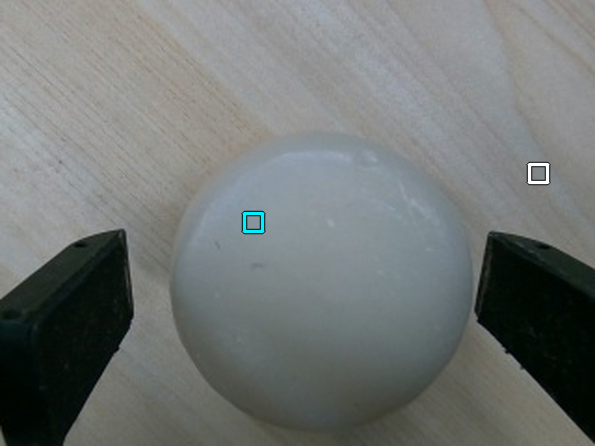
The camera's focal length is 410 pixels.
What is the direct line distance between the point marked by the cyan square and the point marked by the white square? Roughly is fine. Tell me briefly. Just about 9 cm.
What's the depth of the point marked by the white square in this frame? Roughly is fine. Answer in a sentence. It's roughly 12 cm from the lens.
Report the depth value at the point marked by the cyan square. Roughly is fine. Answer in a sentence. It's 8 cm away.
